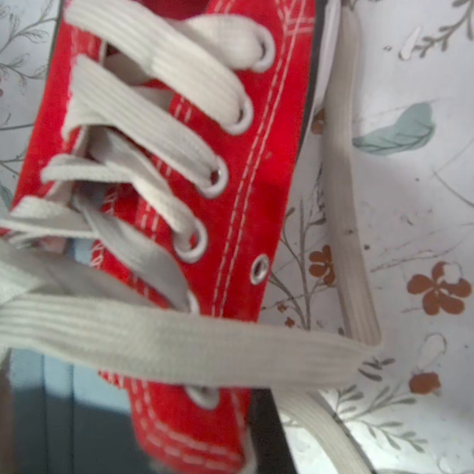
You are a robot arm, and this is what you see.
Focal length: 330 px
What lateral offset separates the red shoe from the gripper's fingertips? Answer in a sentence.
I need to move sideways to line up with the red shoe, and the move is 0.5 inches to the left.
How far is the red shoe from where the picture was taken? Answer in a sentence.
Relative to the camera, the red shoe sits at a depth of 3.0 inches.
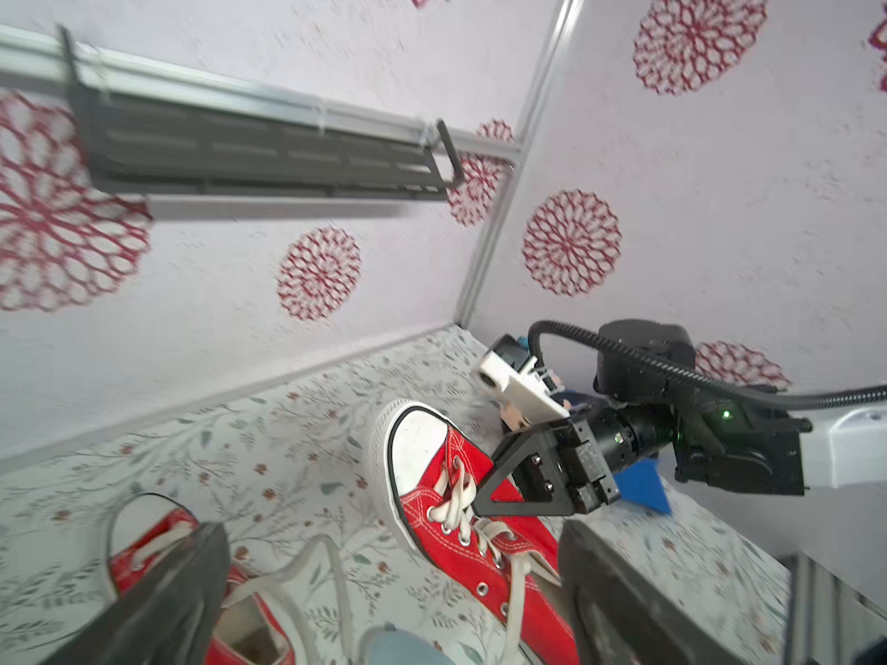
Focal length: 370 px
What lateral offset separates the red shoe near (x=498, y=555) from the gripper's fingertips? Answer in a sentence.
I need to move sideways to line up with the red shoe near (x=498, y=555), and the move is 2.6 inches to the right.
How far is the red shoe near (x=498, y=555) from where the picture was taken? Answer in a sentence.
Relative to the camera, the red shoe near (x=498, y=555) sits at a depth of 9.8 inches.
